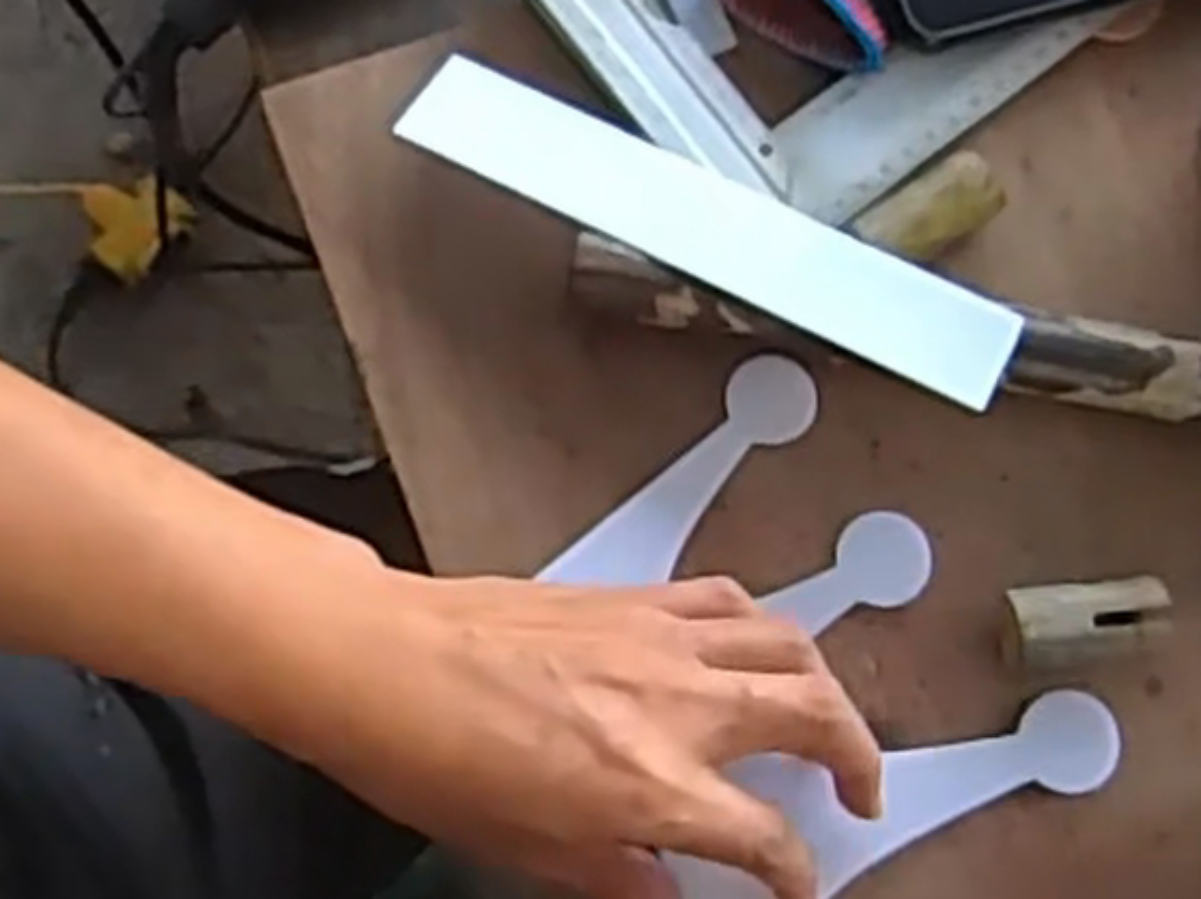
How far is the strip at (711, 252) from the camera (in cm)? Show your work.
Edge pixels: (419, 90), (1008, 367)
Real size ≈ 21.0 cm
Apparent size = √((1008 − 419)² + (367 − 90)²) = 651 px
Focal length ≈ 1620 px
Depth = focal length × real size / apparent size = 1620 × 21.0 / 651 = 52.3 cm
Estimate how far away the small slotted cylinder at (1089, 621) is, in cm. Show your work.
Edge pixels: (1008, 628), (1172, 613)
Real size ≈ 5.3 cm
Apparent size = √((1172 − 1008)² + (628 − 613)²) = 165 px
Depth = focal length × real size / apparent size = 1620 × 5.3 / 165 = 52.0 cm
